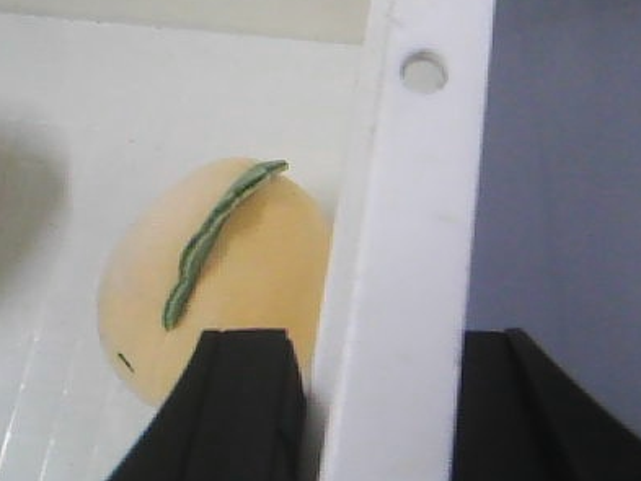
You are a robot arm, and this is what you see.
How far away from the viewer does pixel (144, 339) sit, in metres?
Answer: 0.274 m
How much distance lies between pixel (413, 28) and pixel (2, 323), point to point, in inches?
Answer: 11.2 in
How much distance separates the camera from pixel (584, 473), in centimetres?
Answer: 7.7 cm
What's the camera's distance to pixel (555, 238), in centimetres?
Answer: 125.0 cm
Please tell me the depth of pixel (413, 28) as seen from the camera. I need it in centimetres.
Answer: 10.4 cm
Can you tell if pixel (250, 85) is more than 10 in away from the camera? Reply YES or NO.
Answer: YES
